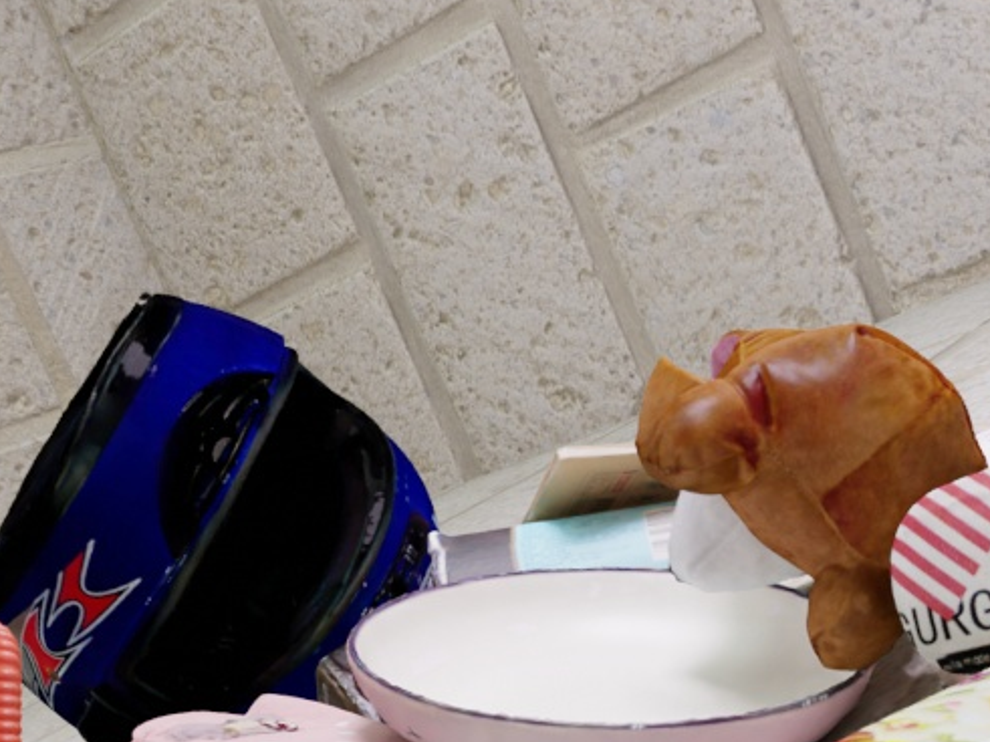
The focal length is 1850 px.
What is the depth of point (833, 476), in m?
0.617
